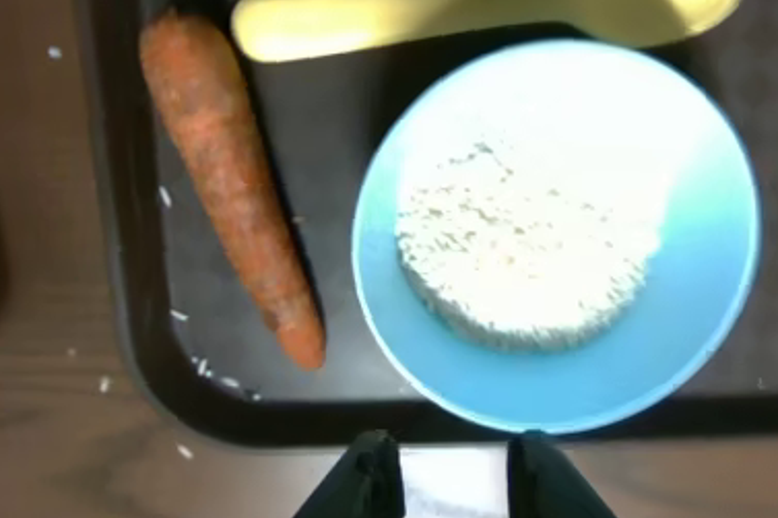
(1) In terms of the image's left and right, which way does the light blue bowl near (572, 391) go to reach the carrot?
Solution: left
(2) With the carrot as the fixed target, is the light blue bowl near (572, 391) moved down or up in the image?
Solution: up
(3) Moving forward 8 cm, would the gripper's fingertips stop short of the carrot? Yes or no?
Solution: Yes
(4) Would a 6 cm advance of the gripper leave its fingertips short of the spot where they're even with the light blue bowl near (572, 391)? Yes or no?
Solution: Yes
